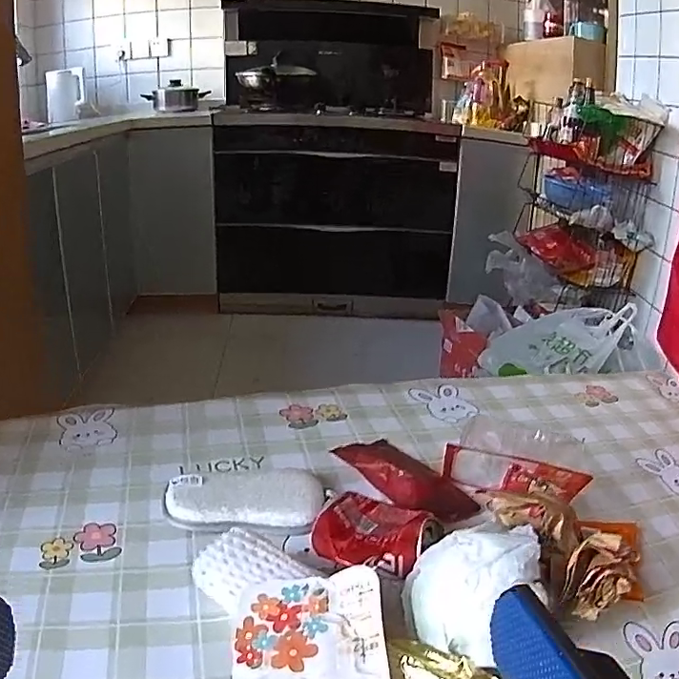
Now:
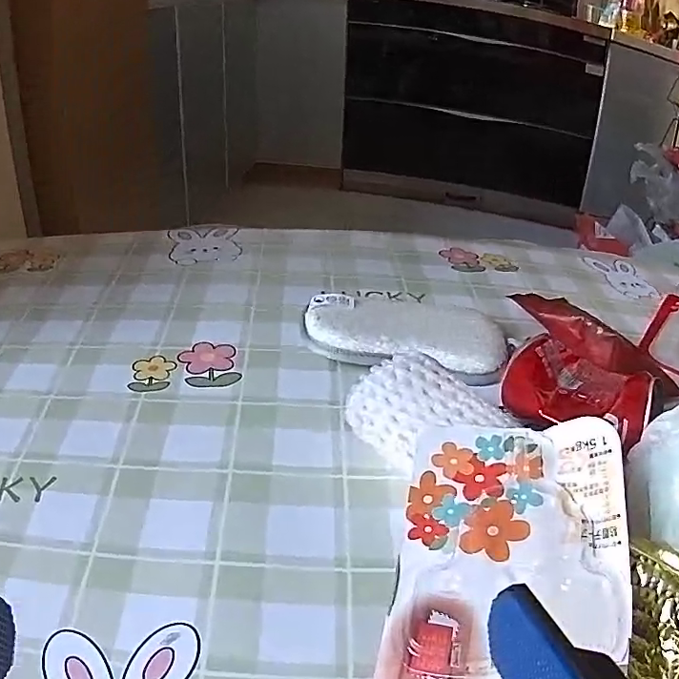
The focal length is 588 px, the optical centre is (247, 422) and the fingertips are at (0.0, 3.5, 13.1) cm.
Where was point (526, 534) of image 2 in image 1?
[315, 652]
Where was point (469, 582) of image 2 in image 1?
out of view
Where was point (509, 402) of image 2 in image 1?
[316, 550]
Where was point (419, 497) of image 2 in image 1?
[242, 634]
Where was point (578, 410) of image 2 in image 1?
[367, 552]
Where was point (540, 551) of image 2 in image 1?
[325, 663]
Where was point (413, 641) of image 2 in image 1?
out of view
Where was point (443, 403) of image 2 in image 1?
[259, 565]
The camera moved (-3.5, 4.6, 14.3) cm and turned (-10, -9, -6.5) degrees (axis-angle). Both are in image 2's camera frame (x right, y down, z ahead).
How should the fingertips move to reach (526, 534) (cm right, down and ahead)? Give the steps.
Same point in image 1: (315, 652)
Lens distortion: too large to triangulate
Depth by eye ≈ 24.2 cm
Right of the camera ≈ 12.7 cm
Down from the camera ≈ 5.1 cm
Offset = (right, down, depth) − fingertips = (12.7, 5.1, 24.2) − (0.0, 3.5, 13.1) = (12.7, 1.6, 11.1) cm
Would the fingertips close on that exact spot? no
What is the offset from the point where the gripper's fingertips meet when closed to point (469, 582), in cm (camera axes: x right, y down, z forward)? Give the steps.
Same point in image 1: out of view, so can't triangulate
Depth by eye ≈ 23.6 cm
Right of the camera ≈ 9.7 cm
Down from the camera ≈ 6.9 cm
Offset = (right, down, depth) − fingertips = (9.7, 6.9, 23.6) − (0.0, 3.5, 13.1) = (9.7, 3.4, 10.5) cm
Would the fingertips close on that exact spot? no
